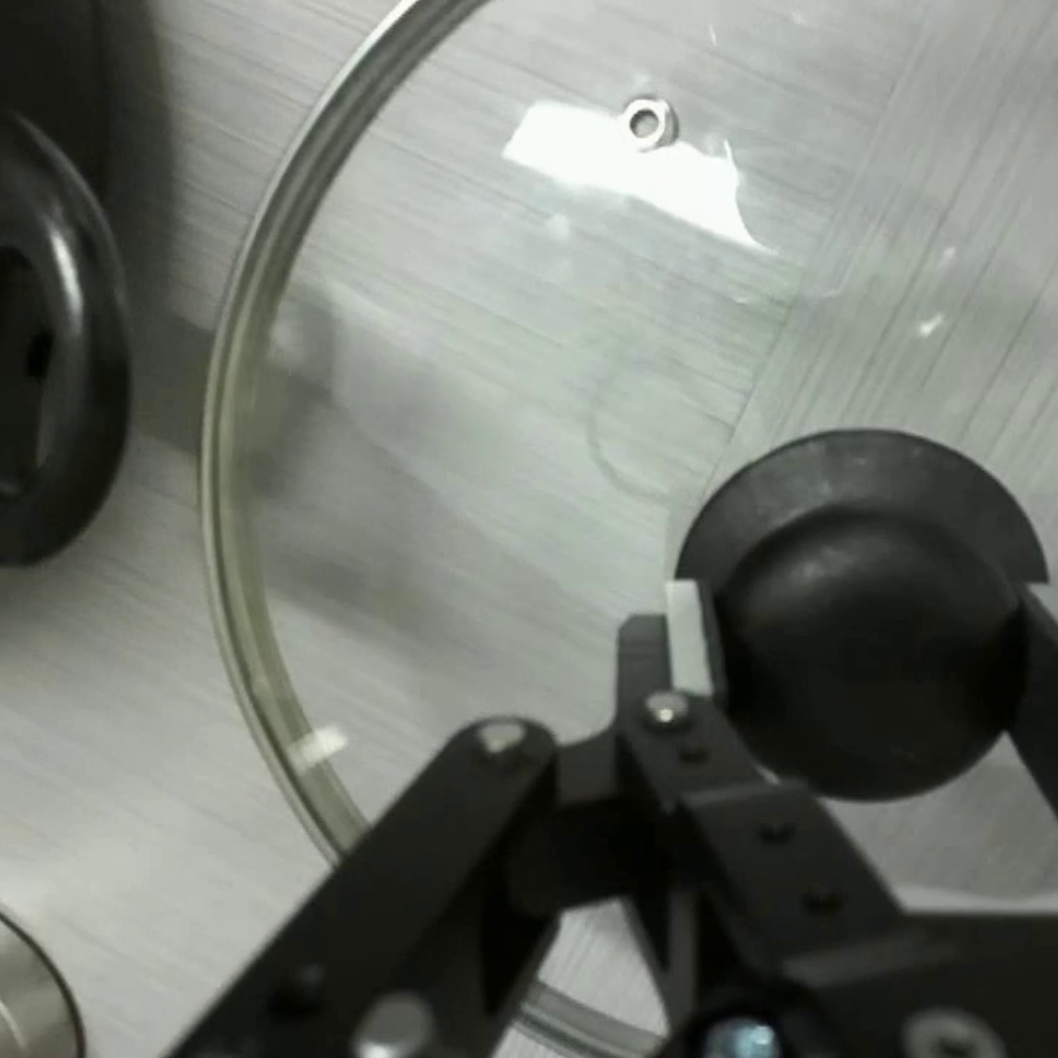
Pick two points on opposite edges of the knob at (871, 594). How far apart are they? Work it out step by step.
True span ≈ 5.8 cm
Edge pixels: (815, 435), (940, 785)
Span in the image = √((940 − 815)² + (785 − 435)²) = 372 px
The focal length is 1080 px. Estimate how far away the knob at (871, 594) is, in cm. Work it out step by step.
Distance = focal length × true span / span in the image = 1080 × 5.8 / 372 = 16.8 cm
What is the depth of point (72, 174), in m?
0.186
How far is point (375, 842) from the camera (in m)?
0.101
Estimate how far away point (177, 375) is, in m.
0.304
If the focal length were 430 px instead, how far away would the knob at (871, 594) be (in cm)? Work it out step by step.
Distance = focal length × true span / span in the image = 430 × 5.8 / 372 = 6.7 cm
